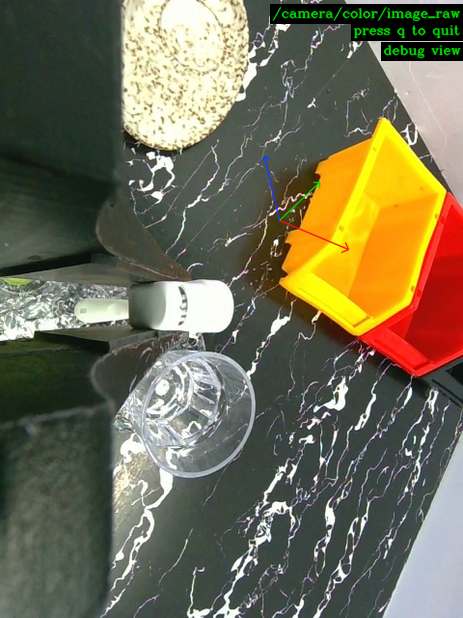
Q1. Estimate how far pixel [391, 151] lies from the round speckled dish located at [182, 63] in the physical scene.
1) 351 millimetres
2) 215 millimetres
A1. 2)

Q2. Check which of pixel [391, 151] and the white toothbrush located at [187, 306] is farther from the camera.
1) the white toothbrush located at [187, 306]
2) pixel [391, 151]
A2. 2)

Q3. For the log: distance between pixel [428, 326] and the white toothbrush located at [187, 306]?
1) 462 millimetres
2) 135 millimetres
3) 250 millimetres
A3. 1)

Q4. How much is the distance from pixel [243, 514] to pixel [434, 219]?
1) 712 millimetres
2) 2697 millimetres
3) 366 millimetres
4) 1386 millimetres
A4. 3)

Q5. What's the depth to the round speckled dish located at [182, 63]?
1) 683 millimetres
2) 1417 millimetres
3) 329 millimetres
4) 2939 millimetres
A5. 3)

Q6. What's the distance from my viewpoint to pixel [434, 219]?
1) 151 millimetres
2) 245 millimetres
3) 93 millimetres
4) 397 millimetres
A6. 4)

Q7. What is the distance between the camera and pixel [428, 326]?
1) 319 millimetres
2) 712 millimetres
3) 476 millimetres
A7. 3)

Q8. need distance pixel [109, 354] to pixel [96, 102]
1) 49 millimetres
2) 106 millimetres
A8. 1)

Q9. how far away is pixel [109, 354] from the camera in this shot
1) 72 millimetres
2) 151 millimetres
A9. 1)

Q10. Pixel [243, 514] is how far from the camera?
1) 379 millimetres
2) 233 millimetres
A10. 1)

